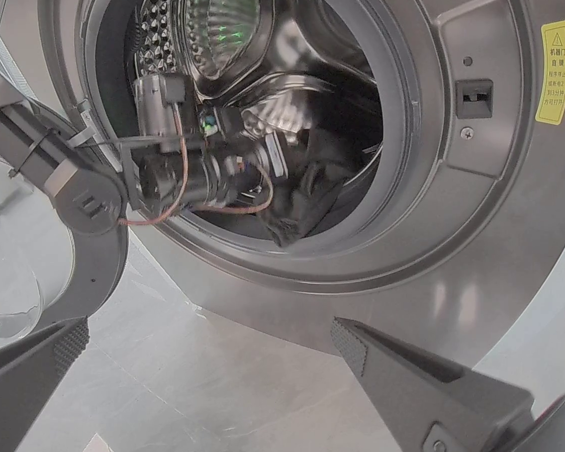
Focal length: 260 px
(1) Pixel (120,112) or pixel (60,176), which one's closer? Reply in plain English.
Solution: Should be pixel (60,176).
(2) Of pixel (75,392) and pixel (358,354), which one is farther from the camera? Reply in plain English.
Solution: Pixel (75,392) is the farther one.
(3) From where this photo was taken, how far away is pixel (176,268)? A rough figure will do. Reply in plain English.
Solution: 19 inches from the camera.
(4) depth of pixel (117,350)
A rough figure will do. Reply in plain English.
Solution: That's 23 inches.
